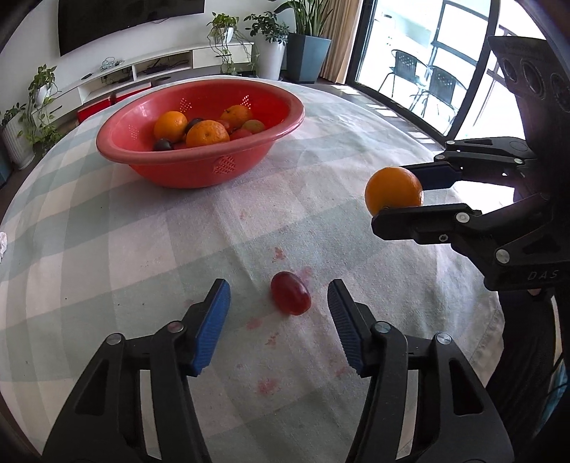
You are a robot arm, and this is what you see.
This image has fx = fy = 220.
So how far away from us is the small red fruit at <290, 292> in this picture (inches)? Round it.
The small red fruit at <290, 292> sits about 5 in away.

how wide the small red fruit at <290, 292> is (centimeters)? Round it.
Somewhere near 2 cm.

